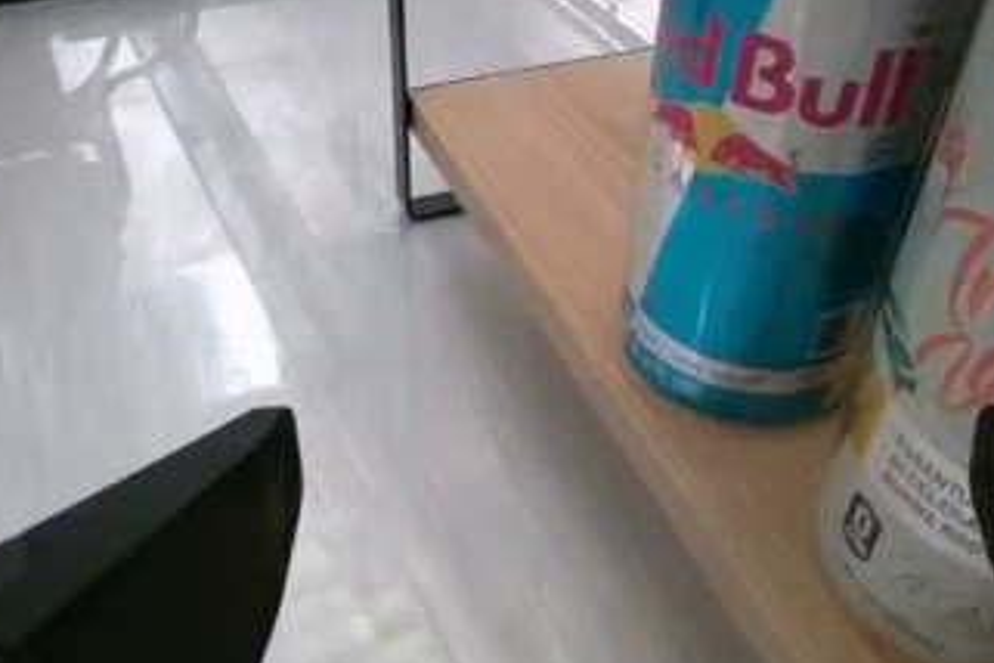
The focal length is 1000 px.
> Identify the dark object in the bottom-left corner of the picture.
It is a black finger of the gripper.
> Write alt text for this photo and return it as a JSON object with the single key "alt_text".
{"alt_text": "Close view of two drink cans standing on a light wooden shelf with a black metal frame, above a shiny grey surface, with dark gripper fingers at the edges."}
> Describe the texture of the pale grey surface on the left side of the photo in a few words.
smooth and glossy, with bright reflections
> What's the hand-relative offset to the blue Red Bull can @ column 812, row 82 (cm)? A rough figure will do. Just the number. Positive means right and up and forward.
(3, 3, 6)
